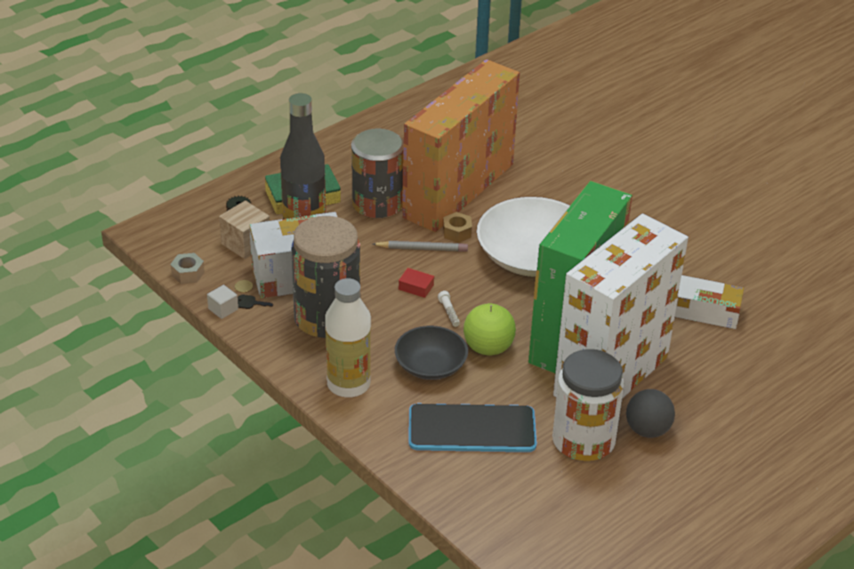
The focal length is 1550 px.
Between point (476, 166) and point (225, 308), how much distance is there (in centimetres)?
42.8

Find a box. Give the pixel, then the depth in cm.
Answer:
(459, 144), 213.1 cm

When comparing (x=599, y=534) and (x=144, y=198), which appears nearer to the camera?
(x=599, y=534)

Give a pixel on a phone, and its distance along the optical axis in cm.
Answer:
(471, 428), 188.0 cm

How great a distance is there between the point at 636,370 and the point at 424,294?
313 mm

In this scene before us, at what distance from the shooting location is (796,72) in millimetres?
2518

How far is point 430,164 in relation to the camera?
2.110m

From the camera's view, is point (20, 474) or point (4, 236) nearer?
point (20, 474)

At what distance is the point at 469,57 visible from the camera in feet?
12.445

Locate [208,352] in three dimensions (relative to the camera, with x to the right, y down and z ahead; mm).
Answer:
(-420, 131, 2973)

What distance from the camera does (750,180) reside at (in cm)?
229.2

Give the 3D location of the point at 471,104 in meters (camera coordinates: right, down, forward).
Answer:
(0.061, -0.249, 2.136)

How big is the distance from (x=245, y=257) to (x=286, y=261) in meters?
0.110

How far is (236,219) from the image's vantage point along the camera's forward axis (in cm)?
211.4

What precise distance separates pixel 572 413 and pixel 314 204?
505 millimetres

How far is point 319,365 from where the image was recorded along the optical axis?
196.9 centimetres

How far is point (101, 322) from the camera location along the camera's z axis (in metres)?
3.031

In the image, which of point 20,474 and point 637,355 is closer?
point 637,355

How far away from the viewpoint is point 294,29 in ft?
12.701
